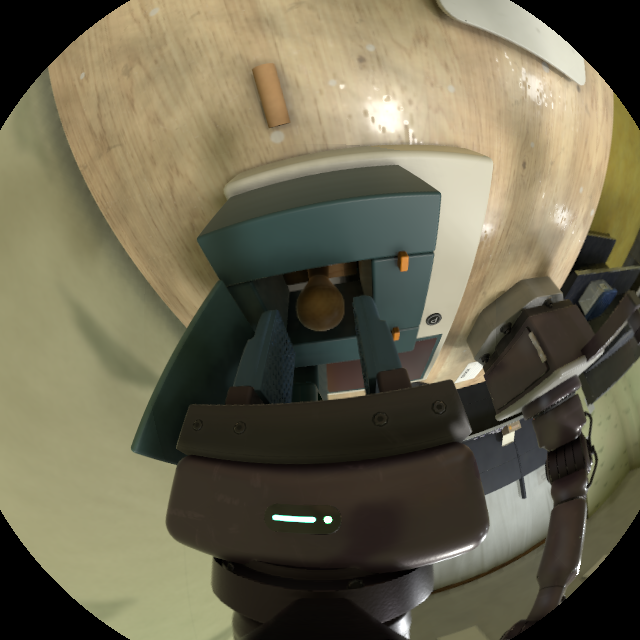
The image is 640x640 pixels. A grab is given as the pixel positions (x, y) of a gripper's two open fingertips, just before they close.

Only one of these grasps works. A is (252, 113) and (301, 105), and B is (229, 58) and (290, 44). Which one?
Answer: A

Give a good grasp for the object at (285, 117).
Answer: [[248, 103], [297, 90]]

